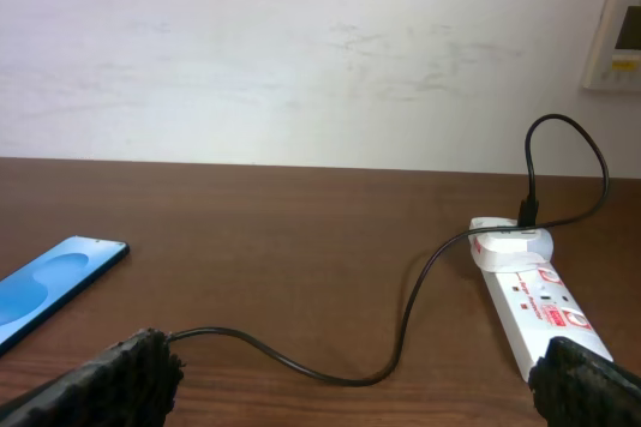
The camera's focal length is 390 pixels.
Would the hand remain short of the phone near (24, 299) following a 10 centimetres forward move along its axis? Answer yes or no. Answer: yes
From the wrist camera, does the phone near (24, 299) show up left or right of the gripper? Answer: The phone near (24, 299)? left.
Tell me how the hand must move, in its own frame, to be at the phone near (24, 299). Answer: Move 29.0 centimetres to the left, 13.7 centimetres down and 19.7 centimetres forward.
